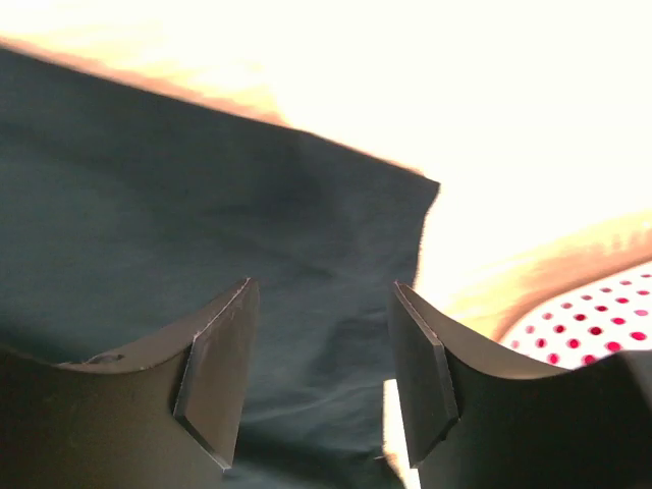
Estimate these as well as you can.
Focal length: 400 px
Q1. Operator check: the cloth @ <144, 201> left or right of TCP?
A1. left

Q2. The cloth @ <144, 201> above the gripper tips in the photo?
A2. yes

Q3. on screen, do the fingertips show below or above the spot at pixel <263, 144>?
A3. below

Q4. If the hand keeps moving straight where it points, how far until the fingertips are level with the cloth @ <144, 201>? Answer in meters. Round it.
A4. 0.04

